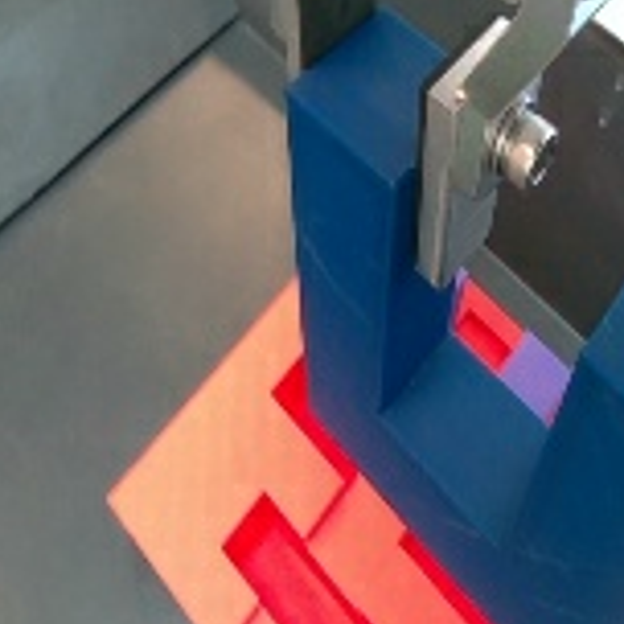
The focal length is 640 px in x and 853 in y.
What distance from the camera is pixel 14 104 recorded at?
0.507 meters

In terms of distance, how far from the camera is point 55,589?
0.404 meters

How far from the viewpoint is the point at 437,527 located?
183 mm

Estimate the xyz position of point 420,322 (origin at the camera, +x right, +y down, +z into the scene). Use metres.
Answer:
(0.028, 0.002, 0.164)

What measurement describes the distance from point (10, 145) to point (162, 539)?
0.284 meters

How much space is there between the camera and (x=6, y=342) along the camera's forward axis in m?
0.472

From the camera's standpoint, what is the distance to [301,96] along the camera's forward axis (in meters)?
0.132

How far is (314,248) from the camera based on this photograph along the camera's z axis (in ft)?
0.507

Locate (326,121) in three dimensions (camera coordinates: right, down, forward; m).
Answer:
(0.003, -0.029, 0.129)

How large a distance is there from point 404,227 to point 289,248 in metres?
0.366

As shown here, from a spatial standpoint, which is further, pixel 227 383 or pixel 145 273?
pixel 145 273

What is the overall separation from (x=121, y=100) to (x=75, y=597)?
300 millimetres

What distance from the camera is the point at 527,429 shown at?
0.569 feet

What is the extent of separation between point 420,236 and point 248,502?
0.257 meters

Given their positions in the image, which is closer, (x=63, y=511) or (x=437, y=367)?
(x=437, y=367)

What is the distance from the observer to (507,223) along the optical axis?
47.6 centimetres

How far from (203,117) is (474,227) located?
44.7 cm

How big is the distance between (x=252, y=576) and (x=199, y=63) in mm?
344

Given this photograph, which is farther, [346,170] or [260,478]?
[260,478]

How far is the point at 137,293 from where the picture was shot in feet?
1.591

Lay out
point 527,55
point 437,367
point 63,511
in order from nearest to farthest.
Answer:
point 527,55 → point 437,367 → point 63,511

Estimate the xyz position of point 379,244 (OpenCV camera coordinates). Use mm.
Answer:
(14, -11, 133)

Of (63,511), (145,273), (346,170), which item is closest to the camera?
(346,170)
